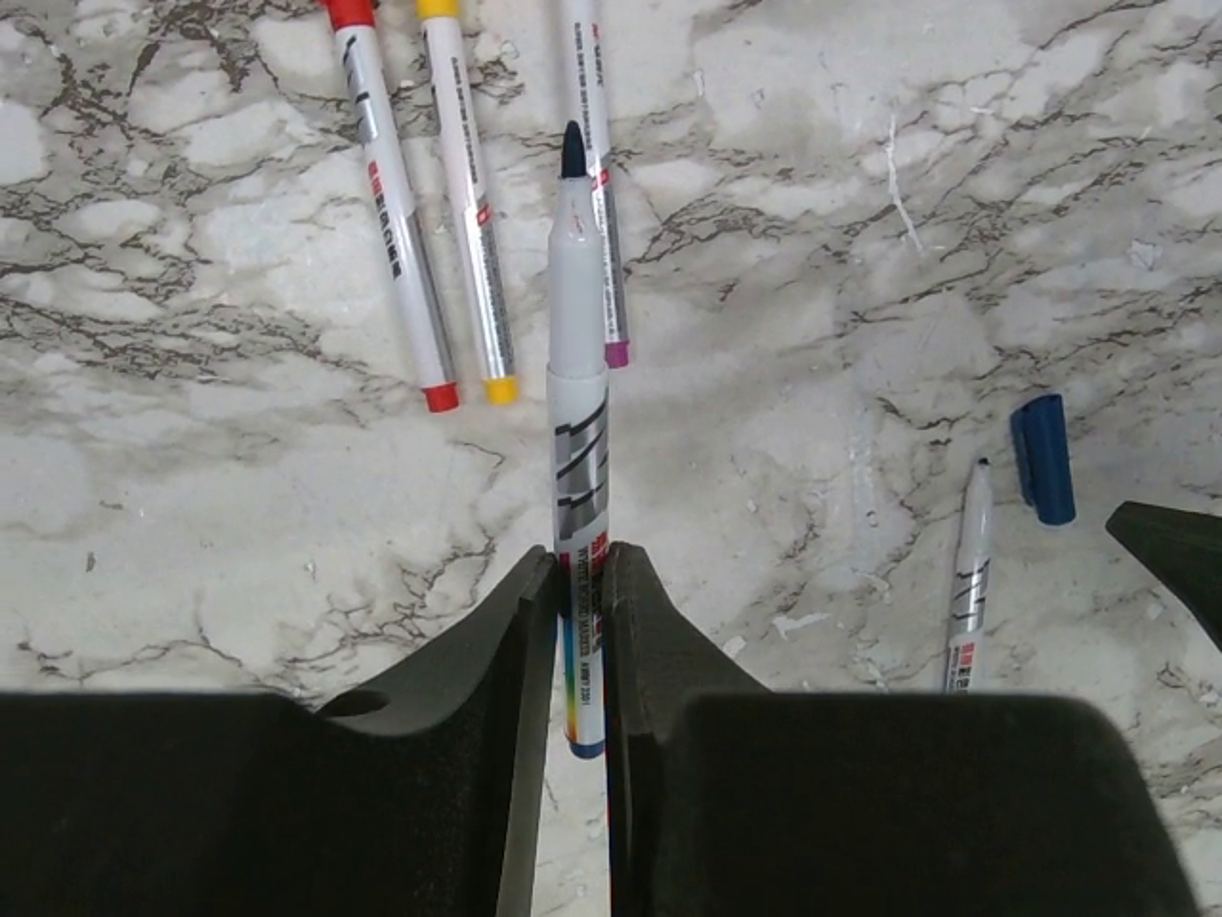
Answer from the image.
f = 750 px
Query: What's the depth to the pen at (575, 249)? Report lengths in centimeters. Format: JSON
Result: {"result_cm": 10.7}
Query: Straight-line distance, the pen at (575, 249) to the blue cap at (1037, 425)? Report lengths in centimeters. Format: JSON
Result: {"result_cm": 18.3}
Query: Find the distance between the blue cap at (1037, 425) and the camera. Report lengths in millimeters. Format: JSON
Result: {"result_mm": 229}
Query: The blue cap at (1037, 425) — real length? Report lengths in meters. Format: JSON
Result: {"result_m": 0.041}
